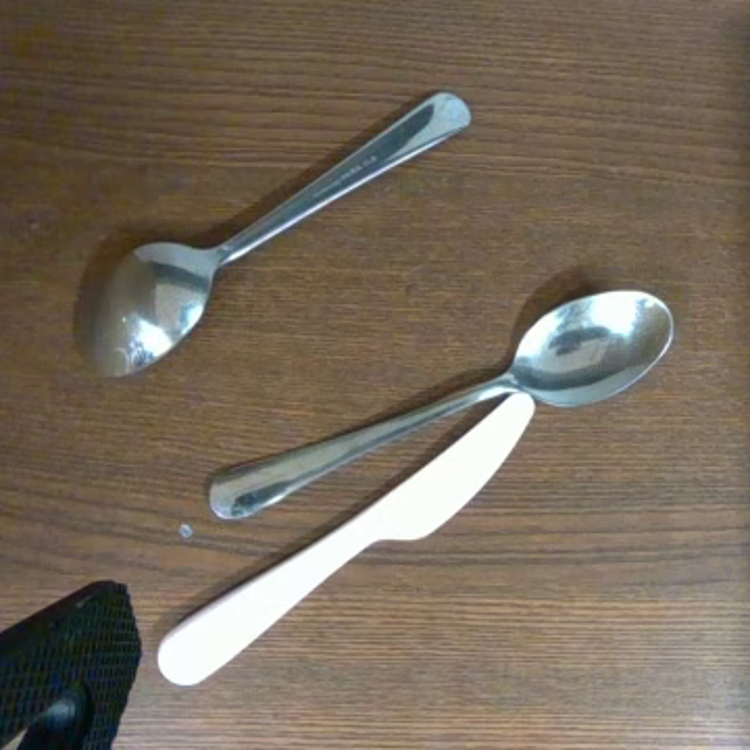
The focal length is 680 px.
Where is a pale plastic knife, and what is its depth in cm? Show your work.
Pixel: (215, 634)
Opposite edges: (165, 674), (526, 426)
Apparent size = sqrt((526 - 165)^2 + (674 - 426)^2) = 438 px
True size ≈ 17.1 cm
Distance from the camera = focal length * true size / apparent size = 680 * 17.1 / 438 = 26.5 cm
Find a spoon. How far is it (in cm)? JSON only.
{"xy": [598, 340], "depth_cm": 27.8}
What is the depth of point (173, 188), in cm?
28.2
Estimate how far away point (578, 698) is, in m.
0.267
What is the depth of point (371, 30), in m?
0.294
